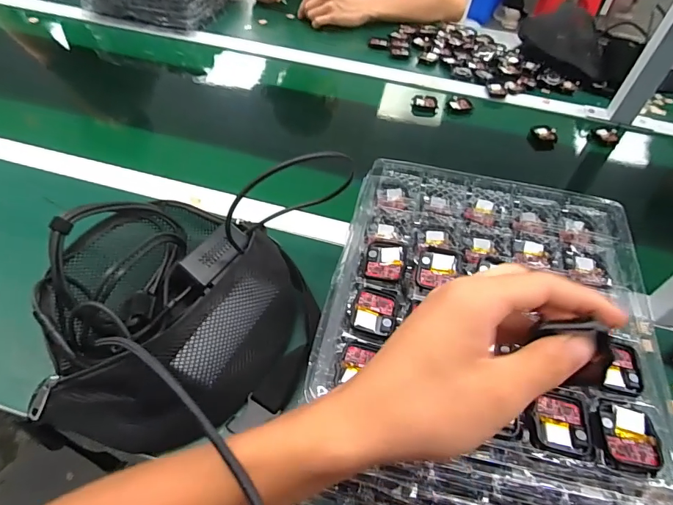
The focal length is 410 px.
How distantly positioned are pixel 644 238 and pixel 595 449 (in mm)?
1104

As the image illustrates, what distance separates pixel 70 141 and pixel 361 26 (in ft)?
4.587

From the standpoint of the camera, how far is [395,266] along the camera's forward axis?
0.379 metres

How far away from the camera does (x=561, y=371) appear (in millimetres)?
197

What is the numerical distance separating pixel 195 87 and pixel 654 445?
72.41 inches

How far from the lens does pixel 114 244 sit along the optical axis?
0.447m

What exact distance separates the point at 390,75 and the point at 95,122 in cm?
140.6

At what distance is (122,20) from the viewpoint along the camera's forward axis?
35.57 inches

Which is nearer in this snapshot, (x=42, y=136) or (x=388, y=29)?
(x=388, y=29)

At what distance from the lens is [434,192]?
45.6cm

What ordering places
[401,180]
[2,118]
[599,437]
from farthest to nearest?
[2,118] > [401,180] > [599,437]

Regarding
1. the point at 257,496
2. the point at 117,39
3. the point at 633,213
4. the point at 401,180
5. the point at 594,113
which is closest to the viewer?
the point at 257,496

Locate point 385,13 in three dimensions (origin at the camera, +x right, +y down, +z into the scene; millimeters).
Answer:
(111, -539, 951)

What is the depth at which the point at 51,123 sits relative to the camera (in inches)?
67.04

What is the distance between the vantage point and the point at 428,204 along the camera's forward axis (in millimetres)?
452

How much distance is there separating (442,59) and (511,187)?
54.5cm

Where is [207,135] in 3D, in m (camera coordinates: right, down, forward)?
(-0.574, -0.519, 1.859)

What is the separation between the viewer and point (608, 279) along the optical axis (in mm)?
380

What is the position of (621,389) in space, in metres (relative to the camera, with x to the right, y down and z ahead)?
(0.222, 0.107, 0.321)

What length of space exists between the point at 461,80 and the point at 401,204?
1.762 ft

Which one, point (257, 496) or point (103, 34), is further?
point (103, 34)

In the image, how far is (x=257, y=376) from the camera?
412 mm

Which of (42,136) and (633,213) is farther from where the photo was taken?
(42,136)
